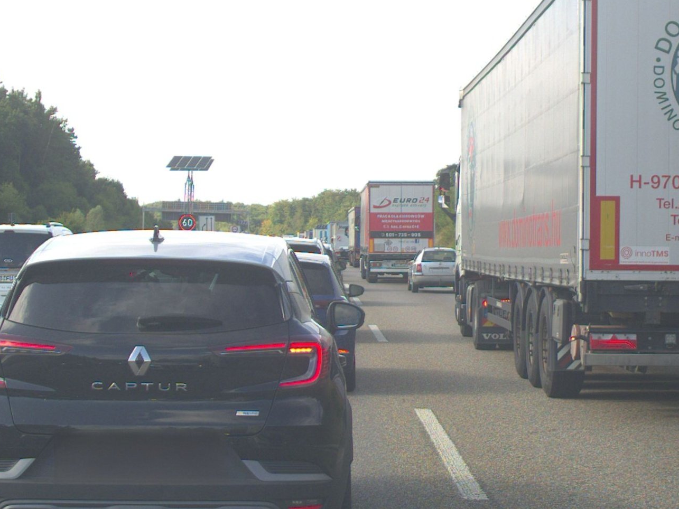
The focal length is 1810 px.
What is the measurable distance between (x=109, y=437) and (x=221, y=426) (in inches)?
18.1

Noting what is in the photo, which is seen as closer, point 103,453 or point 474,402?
point 103,453

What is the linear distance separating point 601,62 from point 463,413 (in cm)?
357

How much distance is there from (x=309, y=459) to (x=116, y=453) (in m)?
0.78

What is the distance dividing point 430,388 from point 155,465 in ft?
39.6

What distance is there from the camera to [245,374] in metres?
7.37

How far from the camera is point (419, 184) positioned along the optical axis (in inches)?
2744

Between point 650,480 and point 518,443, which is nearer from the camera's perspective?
point 650,480

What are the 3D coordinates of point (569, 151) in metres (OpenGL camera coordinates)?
(2.17, 0.96, -17.13)

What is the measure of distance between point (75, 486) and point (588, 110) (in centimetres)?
855

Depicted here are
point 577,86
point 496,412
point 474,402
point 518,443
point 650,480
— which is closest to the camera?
point 650,480

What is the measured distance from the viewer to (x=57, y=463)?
23.8ft

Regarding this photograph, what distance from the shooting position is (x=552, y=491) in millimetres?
11261

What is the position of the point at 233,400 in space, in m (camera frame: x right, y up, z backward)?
(-0.43, -0.59, -7.29)

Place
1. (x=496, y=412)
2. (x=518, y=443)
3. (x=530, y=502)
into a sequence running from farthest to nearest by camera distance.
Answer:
1. (x=496, y=412)
2. (x=518, y=443)
3. (x=530, y=502)

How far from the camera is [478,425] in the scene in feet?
50.3

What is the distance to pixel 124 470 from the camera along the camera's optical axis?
288 inches

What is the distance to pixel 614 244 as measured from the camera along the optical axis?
49.0 feet

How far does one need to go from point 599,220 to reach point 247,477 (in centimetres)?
812

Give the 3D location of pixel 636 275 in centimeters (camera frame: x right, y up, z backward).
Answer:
(245, -17, -1491)

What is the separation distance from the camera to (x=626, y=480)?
11935mm

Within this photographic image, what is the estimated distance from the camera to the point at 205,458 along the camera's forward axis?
7352 mm
